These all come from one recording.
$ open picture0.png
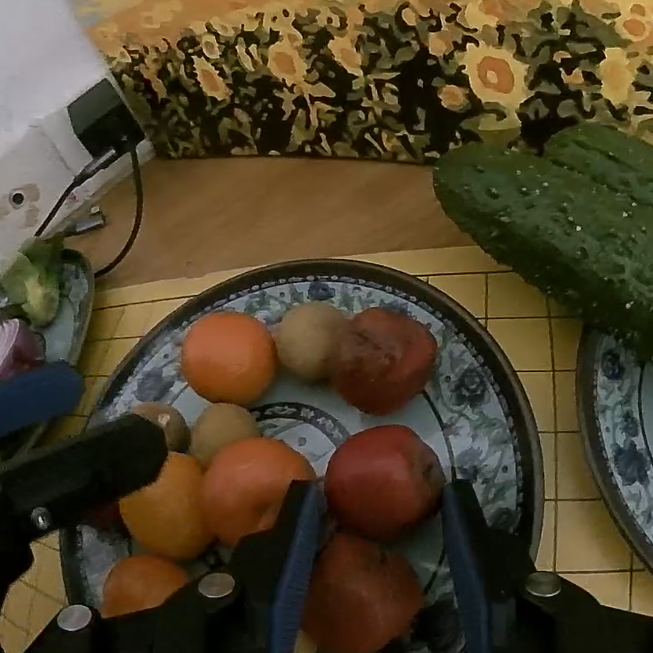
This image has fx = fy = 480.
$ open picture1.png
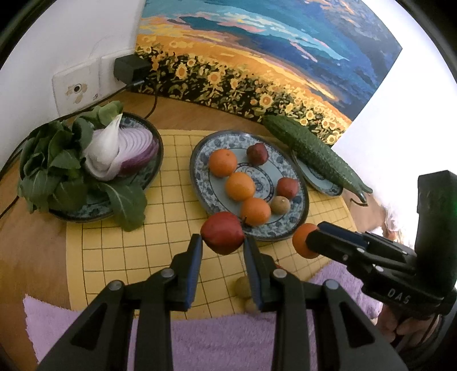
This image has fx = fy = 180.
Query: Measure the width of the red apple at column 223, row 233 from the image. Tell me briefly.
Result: It's about 0.027 metres across.
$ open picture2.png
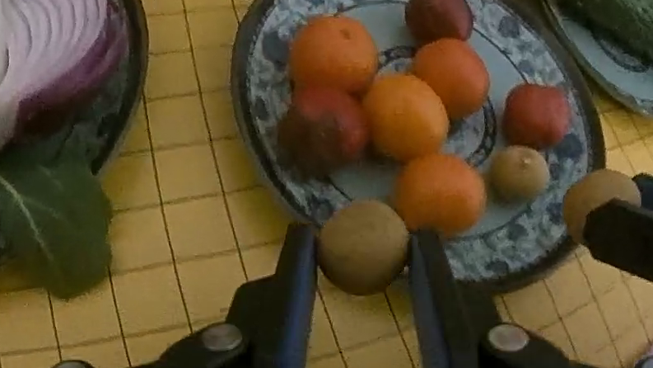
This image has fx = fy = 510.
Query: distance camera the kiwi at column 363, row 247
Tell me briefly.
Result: 0.111 metres or so.
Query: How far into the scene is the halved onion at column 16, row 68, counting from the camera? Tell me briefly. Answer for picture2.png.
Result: Somewhere near 0.124 metres.
